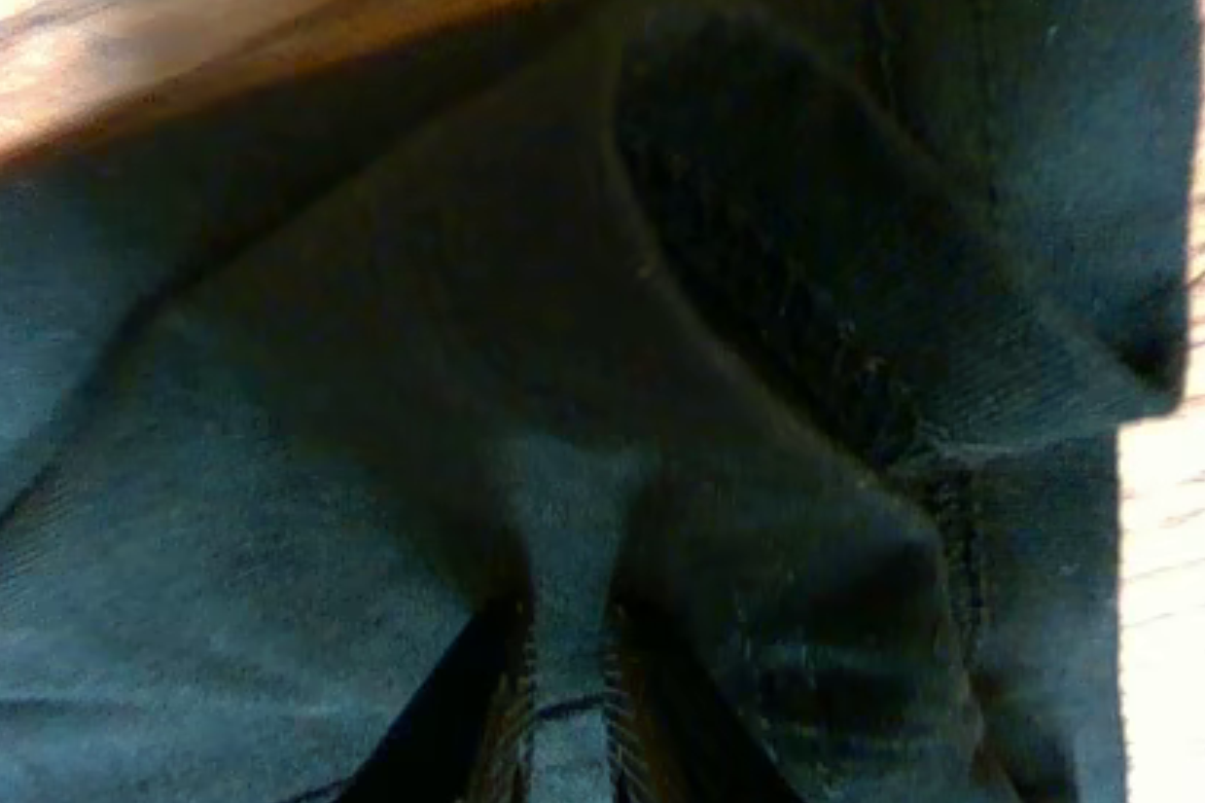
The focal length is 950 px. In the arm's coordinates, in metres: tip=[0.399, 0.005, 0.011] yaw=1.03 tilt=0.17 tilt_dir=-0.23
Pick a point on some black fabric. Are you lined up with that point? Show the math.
Black fabric: at (649, 296)
Where the gripper would land: (561, 588)
Error right in the image ≈ 0.008 m
Error up in the image ≈ 0.037 m
Image right, in the arm's axes = (cos(yaw), sin(yaw)) = (cos(1.03), sin(1.03)) = (0.515, 0.857)
Image up, in the arm's axes = (-sin(yaw), cos(yaw)) = (-0.857, 0.515)
Move = error right · image right + error up · image up = 0.008 · (0.515, 0.857) + 0.037 · (-0.857, 0.515) = (-0.028, 0.026) m
New position = tip + move = (0.399, 0.005) + (-0.028, 0.026) = (0.371, 0.031) m
Distance to move = √((-0.028)² + 0.026²) = 0.038 m
Lined up (within 0.02 m)? 0.038 ≥ 0.02, so no
